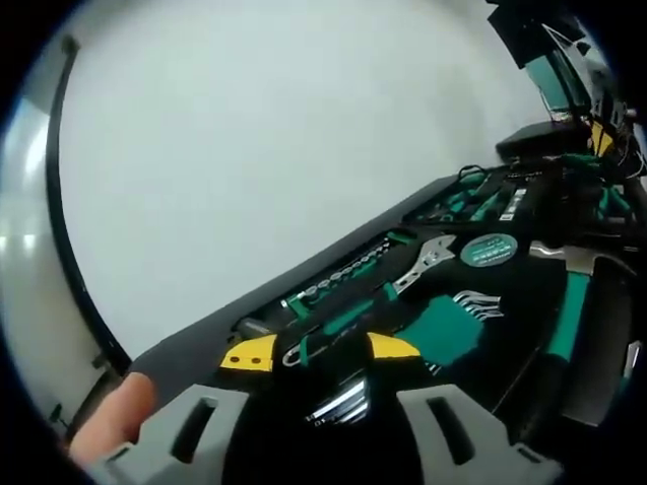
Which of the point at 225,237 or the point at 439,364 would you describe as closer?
the point at 439,364

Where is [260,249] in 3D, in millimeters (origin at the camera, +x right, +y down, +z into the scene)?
(-148, 15, 494)

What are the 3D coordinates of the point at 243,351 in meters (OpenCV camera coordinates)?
(-0.041, 0.055, 0.094)

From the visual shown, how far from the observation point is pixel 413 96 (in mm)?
656

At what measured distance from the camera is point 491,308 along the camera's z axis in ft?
0.307

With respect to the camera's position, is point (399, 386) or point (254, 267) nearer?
point (399, 386)

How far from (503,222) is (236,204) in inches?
19.53

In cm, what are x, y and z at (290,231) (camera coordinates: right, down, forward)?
(-7.9, -2.6, 52.0)

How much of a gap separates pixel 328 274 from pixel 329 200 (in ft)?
1.041

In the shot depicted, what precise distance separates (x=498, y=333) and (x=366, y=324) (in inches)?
3.64

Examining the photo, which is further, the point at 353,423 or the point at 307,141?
the point at 307,141

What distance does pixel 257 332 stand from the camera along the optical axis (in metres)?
0.191

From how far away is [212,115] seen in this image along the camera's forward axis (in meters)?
0.420

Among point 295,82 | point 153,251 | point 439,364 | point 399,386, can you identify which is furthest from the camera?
point 295,82

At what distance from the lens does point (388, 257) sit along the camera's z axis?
0.235 meters

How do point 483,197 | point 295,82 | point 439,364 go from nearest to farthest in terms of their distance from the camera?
point 439,364 < point 483,197 < point 295,82

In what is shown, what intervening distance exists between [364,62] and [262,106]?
0.438 m

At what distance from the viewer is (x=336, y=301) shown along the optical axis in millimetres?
198

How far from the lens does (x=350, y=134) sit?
22.19 inches

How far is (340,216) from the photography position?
0.568 metres

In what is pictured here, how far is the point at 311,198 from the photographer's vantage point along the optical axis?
1.752 ft

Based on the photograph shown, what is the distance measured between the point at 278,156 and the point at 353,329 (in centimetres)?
46.2

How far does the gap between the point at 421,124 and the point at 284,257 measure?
69.0 centimetres
